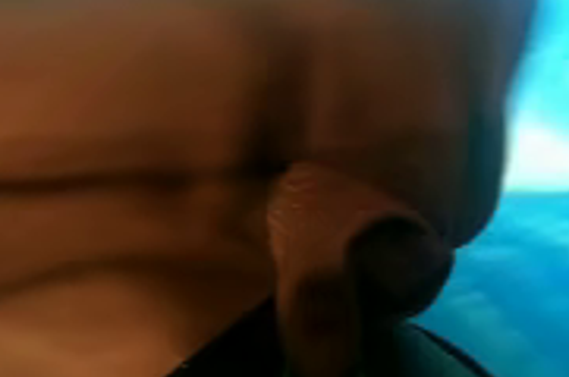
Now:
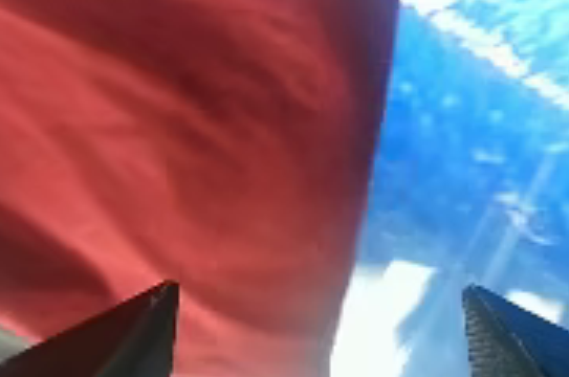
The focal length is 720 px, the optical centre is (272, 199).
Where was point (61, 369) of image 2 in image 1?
on the gripper
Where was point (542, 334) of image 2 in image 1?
on the gripper
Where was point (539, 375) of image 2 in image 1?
on the gripper
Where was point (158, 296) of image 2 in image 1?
on the gripper
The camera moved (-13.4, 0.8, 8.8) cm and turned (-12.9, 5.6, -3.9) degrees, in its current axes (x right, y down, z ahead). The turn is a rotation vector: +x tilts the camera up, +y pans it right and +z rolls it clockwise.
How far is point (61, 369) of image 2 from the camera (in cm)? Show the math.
Match in image 1: it moves with the camera, so can't triangulate
Depth by eye ≈ 11.5 cm
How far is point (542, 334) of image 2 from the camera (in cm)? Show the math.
Match in image 1: it moves with the camera, so can't triangulate
Depth by eye ≈ 13.4 cm
